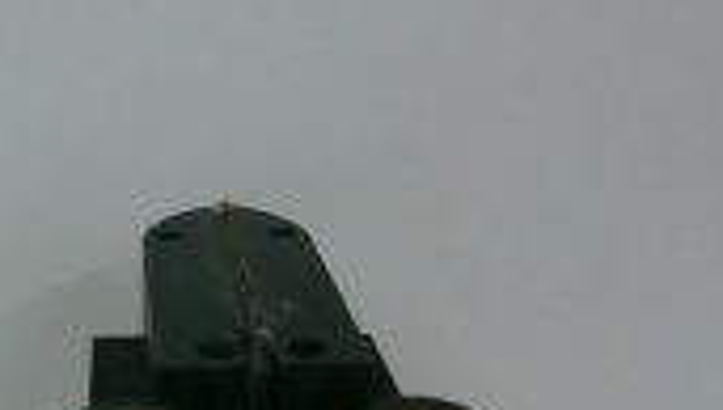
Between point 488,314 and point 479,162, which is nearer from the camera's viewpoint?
point 488,314

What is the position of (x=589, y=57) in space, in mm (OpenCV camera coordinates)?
(36, -24, 164)

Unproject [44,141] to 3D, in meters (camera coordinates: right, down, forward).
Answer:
(-0.047, -0.010, 0.130)

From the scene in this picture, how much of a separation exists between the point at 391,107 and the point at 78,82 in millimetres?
52

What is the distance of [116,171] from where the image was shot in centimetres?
12.6

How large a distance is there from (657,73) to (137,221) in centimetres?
9.0

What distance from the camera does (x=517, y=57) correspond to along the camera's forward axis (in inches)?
6.49

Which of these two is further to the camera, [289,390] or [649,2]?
[649,2]

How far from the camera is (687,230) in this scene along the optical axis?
13.5cm

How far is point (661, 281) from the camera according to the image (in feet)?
0.42

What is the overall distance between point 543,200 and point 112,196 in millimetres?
61

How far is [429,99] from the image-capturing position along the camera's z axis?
155 millimetres

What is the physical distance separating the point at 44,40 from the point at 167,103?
0.104ft

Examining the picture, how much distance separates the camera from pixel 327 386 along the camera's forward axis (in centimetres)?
7.6

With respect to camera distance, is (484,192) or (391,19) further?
(391,19)

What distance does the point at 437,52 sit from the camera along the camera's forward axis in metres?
0.16

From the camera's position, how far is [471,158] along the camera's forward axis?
0.14 m
